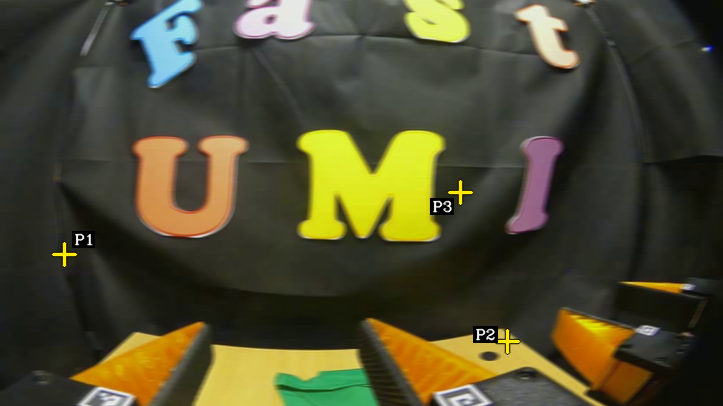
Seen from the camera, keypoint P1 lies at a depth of 409 millimeters.
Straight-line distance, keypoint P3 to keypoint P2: 479 millimeters.
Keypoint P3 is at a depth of 642 millimeters.
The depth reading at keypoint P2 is 614 millimeters.
